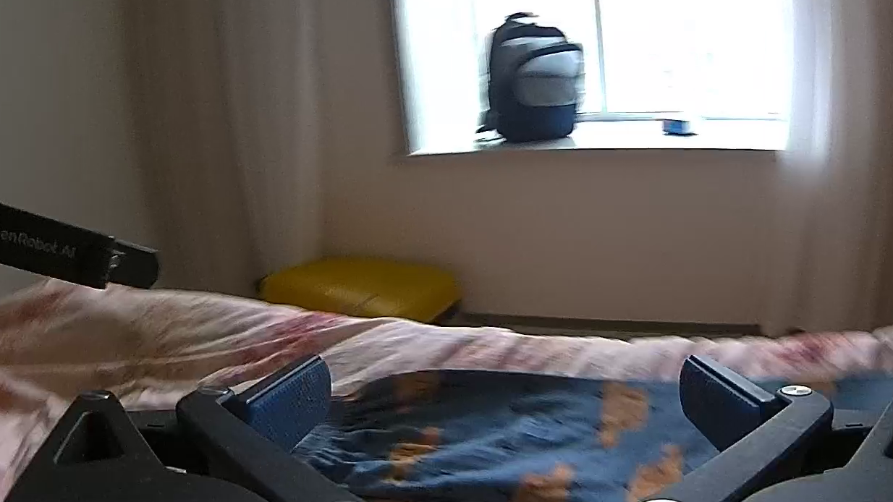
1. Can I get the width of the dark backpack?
32.6 cm.
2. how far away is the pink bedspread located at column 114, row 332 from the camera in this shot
62.5 cm.
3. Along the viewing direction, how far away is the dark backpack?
171.9 cm.
